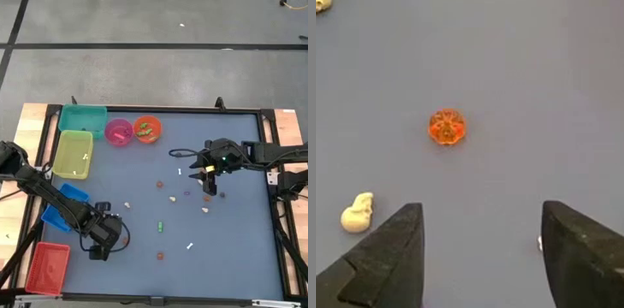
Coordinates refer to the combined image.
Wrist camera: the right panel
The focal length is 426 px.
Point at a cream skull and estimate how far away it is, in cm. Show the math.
Position in the image: (359, 210)
Opposite edges: (356, 196), (356, 232)
Size in pixels = 232 - 196 = 36 px
Real size ~ 2.1 cm
Distance = focal length * real size / size in pixels = 426 * 2.1 / 36 = 24.9 cm
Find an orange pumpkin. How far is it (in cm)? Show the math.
Position in the image: (448, 127)
Opposite edges: (446, 108), (446, 145)
Size in pixels = 145 - 108 = 37 px
Real size ~ 2.4 cm
Distance = focal length * real size / size in pixels = 426 * 2.4 / 37 = 27.6 cm
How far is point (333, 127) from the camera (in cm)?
27.7
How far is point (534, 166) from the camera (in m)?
0.257
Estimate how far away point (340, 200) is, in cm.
25.5
